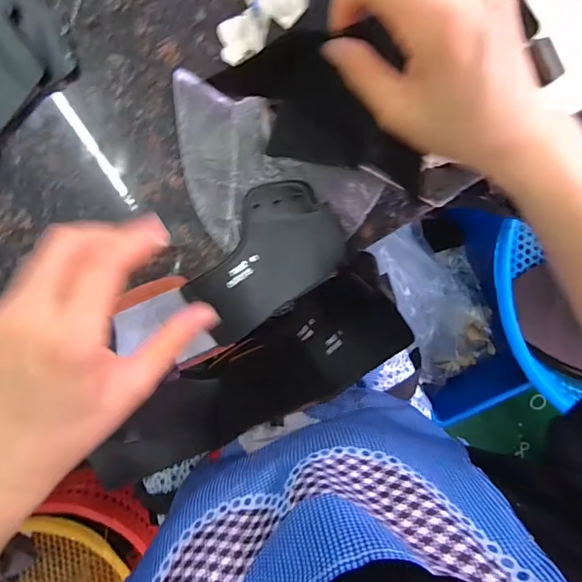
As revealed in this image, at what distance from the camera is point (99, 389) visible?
0.200 meters

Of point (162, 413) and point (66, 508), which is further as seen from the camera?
point (66, 508)

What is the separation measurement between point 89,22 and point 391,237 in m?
0.551

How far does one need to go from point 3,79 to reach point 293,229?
24.0 centimetres

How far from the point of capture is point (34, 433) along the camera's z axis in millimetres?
188

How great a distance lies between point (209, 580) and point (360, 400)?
22.0 cm

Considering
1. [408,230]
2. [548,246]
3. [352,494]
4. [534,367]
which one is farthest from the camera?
[408,230]

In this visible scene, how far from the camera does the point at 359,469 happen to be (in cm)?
25.5

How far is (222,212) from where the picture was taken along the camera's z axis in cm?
32.5

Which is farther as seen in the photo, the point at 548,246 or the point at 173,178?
the point at 173,178

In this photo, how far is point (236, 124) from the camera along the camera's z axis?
1.040ft

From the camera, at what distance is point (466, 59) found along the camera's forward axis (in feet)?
0.601

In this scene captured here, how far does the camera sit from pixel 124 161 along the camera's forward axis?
31.6 centimetres

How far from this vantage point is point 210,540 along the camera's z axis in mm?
246

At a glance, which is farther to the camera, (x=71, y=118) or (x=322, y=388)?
(x=322, y=388)

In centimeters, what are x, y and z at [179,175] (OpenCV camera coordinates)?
(-9.1, -9.5, 32.3)

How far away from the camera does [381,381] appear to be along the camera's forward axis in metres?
0.455

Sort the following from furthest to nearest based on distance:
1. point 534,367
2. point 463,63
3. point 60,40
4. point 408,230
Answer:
point 408,230 > point 534,367 > point 60,40 > point 463,63

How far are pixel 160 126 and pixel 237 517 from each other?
0.961 feet

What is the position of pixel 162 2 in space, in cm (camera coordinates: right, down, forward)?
(-10.0, -22.6, 30.9)

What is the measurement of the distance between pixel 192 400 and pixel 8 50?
0.328 meters

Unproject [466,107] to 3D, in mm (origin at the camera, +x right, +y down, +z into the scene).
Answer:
(89, -93, 201)

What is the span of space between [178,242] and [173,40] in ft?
0.520
